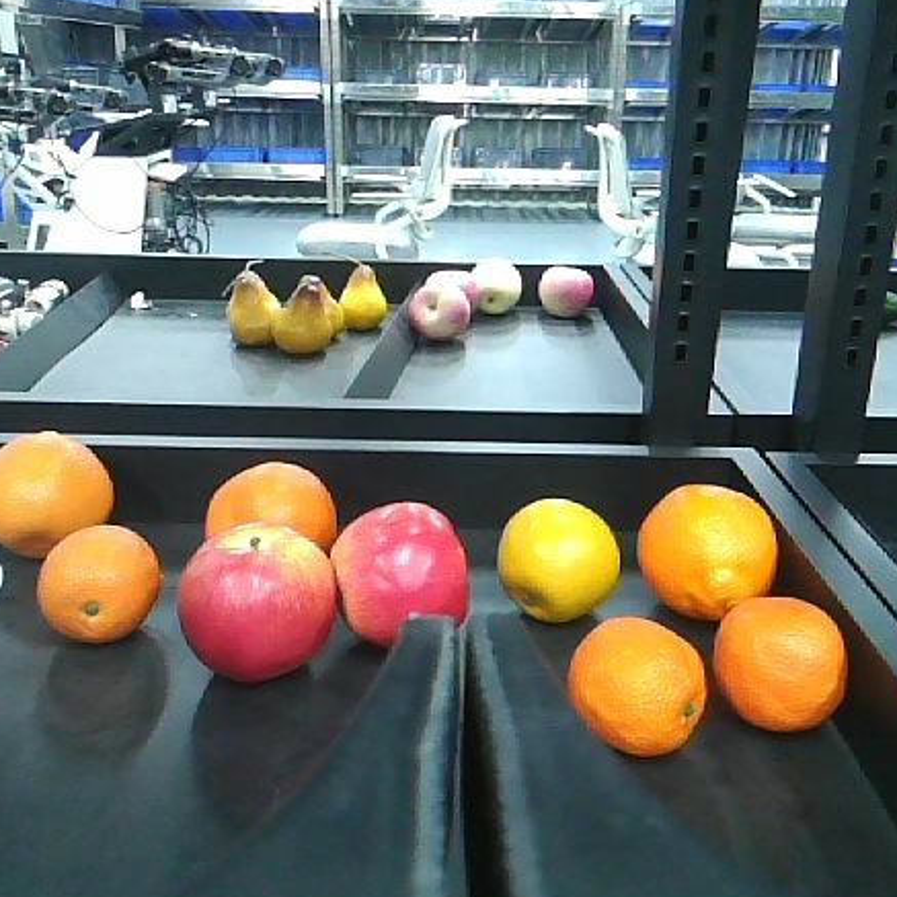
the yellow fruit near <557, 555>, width About 8.2 cm, judging by the image.
